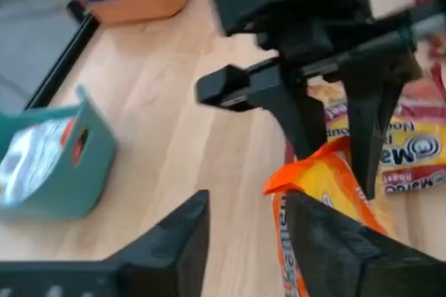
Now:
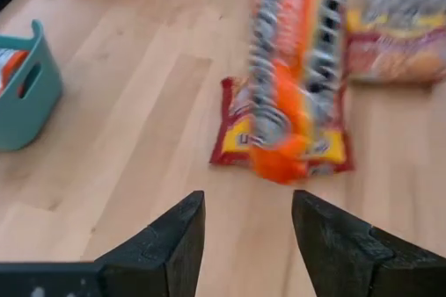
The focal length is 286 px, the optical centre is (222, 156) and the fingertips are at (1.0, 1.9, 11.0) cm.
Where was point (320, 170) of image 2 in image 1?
[436, 181]
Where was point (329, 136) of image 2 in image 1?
[437, 134]
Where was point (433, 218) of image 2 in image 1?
out of view
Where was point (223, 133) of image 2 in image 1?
[290, 159]
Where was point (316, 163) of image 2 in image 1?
[427, 171]
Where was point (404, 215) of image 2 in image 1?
out of view
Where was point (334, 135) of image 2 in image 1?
[445, 131]
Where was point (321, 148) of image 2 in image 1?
[428, 151]
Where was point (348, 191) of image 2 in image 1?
out of view
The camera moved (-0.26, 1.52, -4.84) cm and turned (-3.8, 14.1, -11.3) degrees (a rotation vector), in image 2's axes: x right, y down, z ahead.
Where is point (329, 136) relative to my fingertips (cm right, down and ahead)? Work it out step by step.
In image 1: (437, 134)
Lens distortion: small, but the point shifts too little to triangulate reliably
Depth ~ 29.9 cm
Right of the camera = (x - centre x) * depth / focal length = (329 - 222) * 29.9 / 286 = 11.2 cm
Down from the camera = (y - centre y) * depth / focal length = (136 - 156) * 29.9 / 286 = -2.1 cm
Offset = (right, down, depth) - fingertips = (11.2, -2.1, 29.9) - (1.0, 1.9, 11.0) = (10.2, -4.0, 18.9) cm
Between the fingers? no
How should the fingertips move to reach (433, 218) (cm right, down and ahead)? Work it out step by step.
In image 1: out of view, so can't triangulate
Depth ~ 28.3 cm
Right of the camera ~ 21.1 cm
Down from the camera ~ 6.2 cm
Offset = (right, down, depth) - fingertips = (21.1, 6.2, 28.3) - (1.0, 1.9, 11.0) = (20.1, 4.3, 17.3) cm
Between the fingers? no
